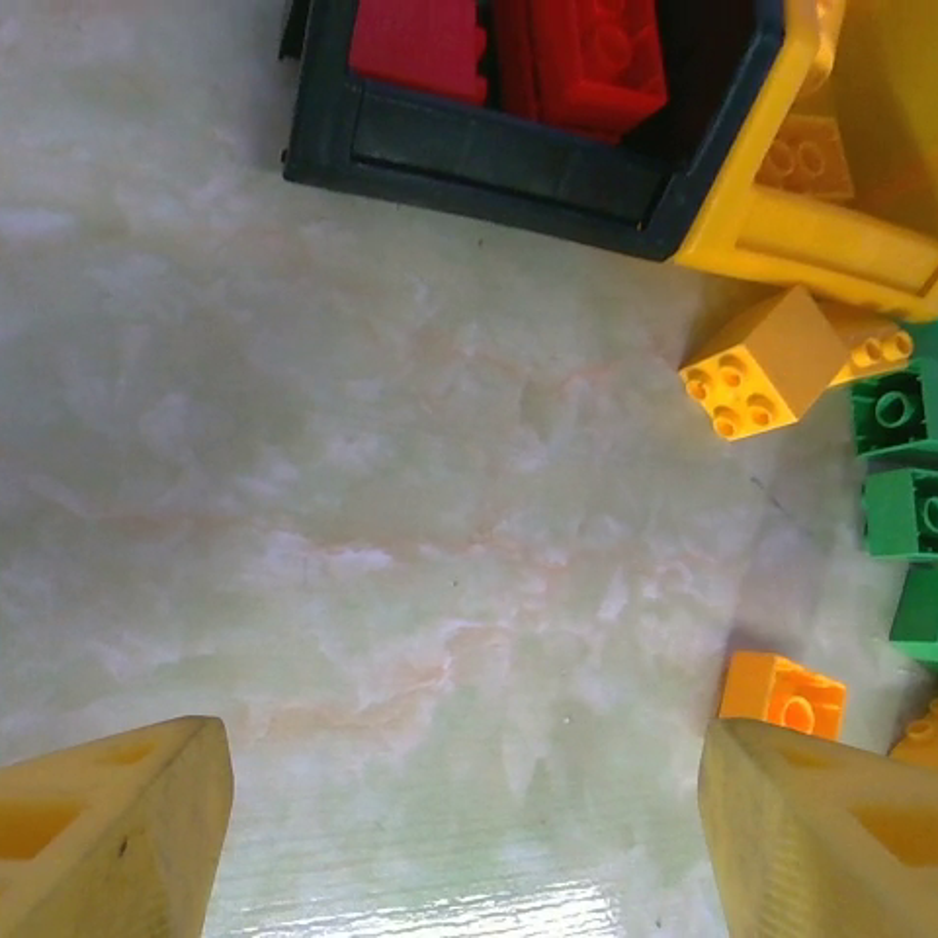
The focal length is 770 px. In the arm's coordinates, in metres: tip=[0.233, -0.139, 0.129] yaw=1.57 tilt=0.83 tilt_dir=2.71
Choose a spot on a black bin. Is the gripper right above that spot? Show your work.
Black bin: at (475, 172)
Spot straight below the gripper: (282, 673)
Offset right in the picture ≈ 0.037 m
Offset up in the picture ≈ 0.132 m
Picture right, in the arm's axes = (cos(yaw), sin(yaw)) = (cos(1.57), sin(1.57)) = (0.001, 1.000)
Picture up, in the arm's axes = (-sin(yaw), cos(yaw)) = (-1.000, 0.001)
Move = offset right × picture right + offset up × picture up = 0.037 × (0.001, 1.000) + 0.132 × (-1.000, 0.001) = (-0.132, 0.037) m
Goal = tip + move = (0.233, -0.139) + (-0.132, 0.037) = (0.101, -0.102) m
Distance to move = √((-0.132)² + 0.037²) = 0.137 m
Lined up (within 0.02 m)? 0.137 ≥ 0.02, so no
